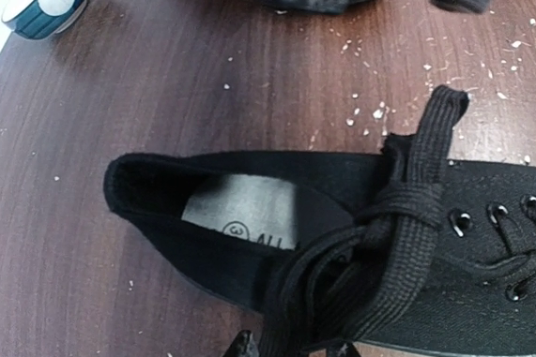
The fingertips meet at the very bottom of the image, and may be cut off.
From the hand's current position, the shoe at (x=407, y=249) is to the right.
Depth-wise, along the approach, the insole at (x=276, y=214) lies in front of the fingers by 5.4 centimetres.
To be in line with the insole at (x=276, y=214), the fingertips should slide 0.7 centimetres left.
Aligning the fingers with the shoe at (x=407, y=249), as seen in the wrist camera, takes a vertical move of 4.5 centimetres up.
